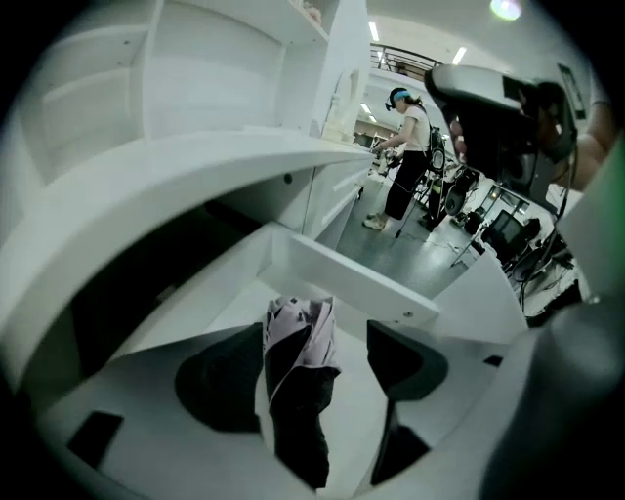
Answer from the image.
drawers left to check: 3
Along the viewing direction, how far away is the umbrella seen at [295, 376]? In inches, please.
~3.8 in
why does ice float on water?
ice is less dense than liquid water, so it floats.
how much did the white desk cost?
i can't tell the price of the desk from a photo.
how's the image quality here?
a bit soft, with dark fisheye corners
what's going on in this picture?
a gripper is around a folded black and pale purple umbrella by an open white drawer, with someone standing in the room behind.
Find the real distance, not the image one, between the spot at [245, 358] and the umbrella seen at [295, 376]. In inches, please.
~2.4 in
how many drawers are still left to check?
there are 3 drawers left to check.
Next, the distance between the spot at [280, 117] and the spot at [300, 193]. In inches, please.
~32.0 in
